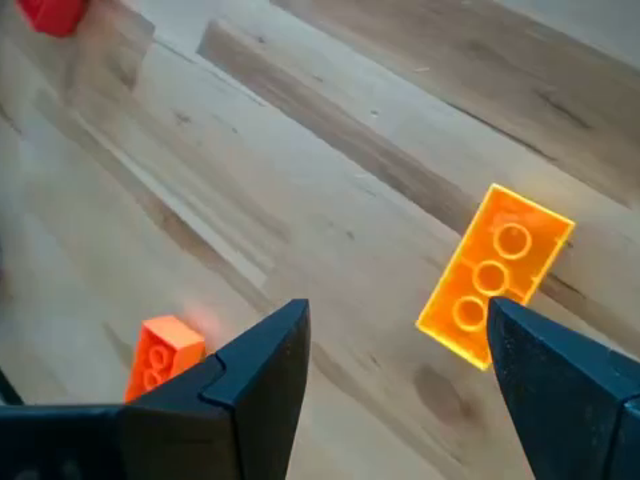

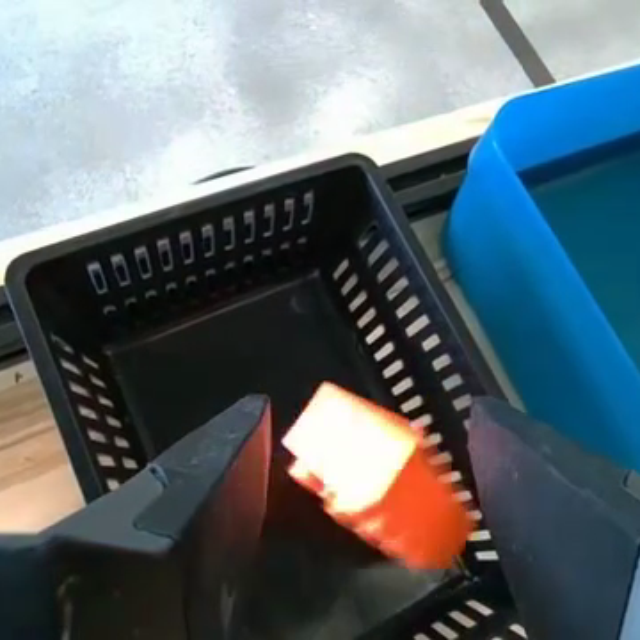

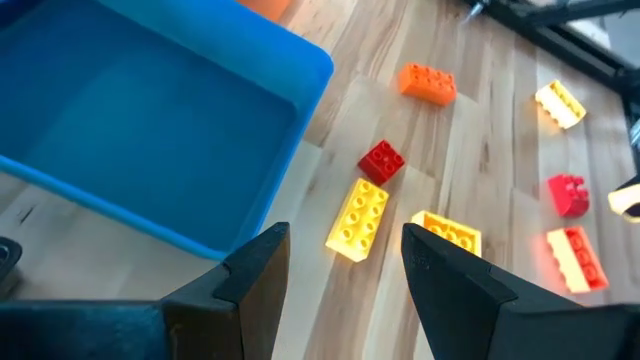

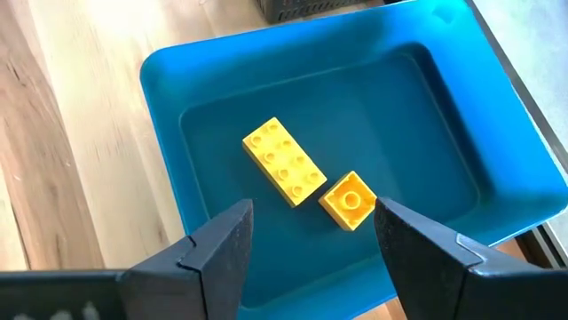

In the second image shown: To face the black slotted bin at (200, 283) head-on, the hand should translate 5 centimeters to the left and 0 centimeters up.
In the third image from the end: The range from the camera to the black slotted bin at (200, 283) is 20 centimeters.
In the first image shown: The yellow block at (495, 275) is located 7 centimeters from the end effector's fingertips.
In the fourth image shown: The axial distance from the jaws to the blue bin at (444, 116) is 18 centimeters.
